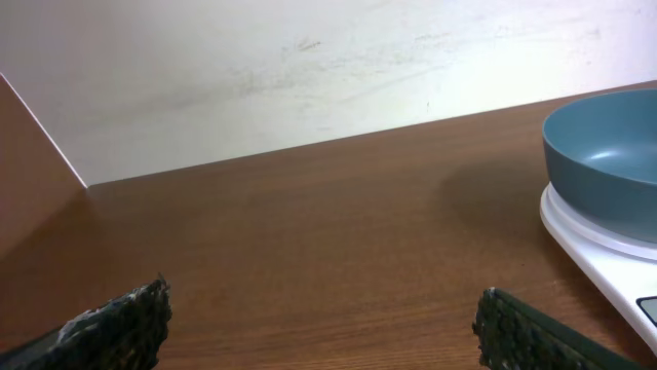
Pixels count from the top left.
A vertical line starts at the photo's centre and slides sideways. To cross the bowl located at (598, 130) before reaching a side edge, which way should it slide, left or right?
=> right
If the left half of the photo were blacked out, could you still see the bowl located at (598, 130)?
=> yes
